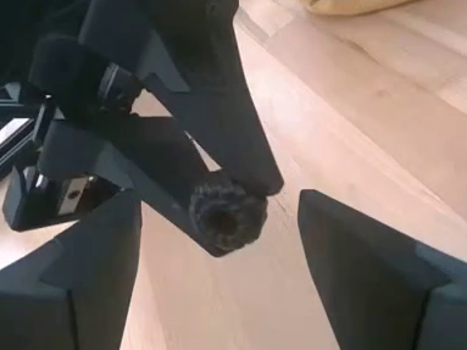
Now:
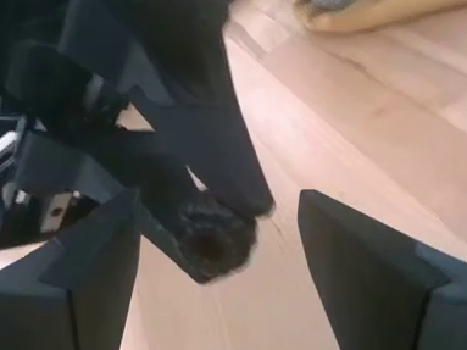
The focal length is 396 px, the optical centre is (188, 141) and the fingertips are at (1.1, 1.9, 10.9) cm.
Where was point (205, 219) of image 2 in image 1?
[220, 196]
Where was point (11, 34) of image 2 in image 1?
[32, 27]
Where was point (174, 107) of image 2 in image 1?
[190, 93]
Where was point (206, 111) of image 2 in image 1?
[219, 96]
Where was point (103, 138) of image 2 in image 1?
[120, 125]
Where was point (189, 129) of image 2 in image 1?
[205, 115]
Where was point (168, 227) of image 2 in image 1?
[184, 205]
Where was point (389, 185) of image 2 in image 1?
[390, 165]
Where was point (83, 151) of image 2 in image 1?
[102, 138]
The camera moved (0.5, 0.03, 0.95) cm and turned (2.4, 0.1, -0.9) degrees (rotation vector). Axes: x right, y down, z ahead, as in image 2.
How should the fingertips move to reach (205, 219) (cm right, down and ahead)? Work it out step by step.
Same point in image 1: (220, 196)
Lens distortion: small
With the camera's turn undone = (220, 196) rotated by (-2.4, -0.1, 0.9) degrees = (219, 214)
Disparity in x = 219 − 205 = 14 px
Pixels from centre = 219 − 188 = 31 px
Depth = (focal length × move right − pixels from centre × move ahead) / disparity = (396 × 0.5 − 31 × 0.95) / 14 = (198 − 29.45) / 14 = 168.55 / 14 = 12.0 cm
Right of the camera = (x − centre x) × depth / focal length = (205 − 188) × 12.0 / 396 = 0.5 cm
Down from the camera = (y − centre y) × depth / focal length = (219 − 141) × 12.0 / 396 = 2.4 cm
From the fingertips = (right, down, depth) − fingertips = (0.5, 2.4, 12.0) − (1.1, 1.9, 10.9) = (-0.6, 0.5, 1.1) cm
Between the fingers? maybe
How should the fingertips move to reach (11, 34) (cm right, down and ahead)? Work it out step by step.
Same point in image 1: (32, 27)
Lens distortion: small
With the camera's turn undone = (32, 27) rotated by (-2.4, -0.1, 0.9) degrees = (35, 42)
Disparity in x = 35 − 11 = 24 px
Pixels from centre = 35 − 188 = -153 px
Depth = (focal length × move right − pixels from centre × move ahead) / disparity = (396 × 0.5 − (-153) × 0.95) / 24 = (198 − (-145.35)) / 24 = 343.35 / 24 = 14.3 cm
Right of the camera = (x − centre x) × depth / focal length = (11 − 188) × 14.3 / 396 = -6.4 cm
Down from the camera = (y − centre y) × depth / focal length = (34 − 141) × 14.3 / 396 = -3.9 cm
From the fingertips = (right, down, depth) − fingertips = (-6.4, -3.9, 14.3) − (1.1, 1.9, 10.9) = (-7.5, -5.8, 3.4) cm
Between the fingers? no
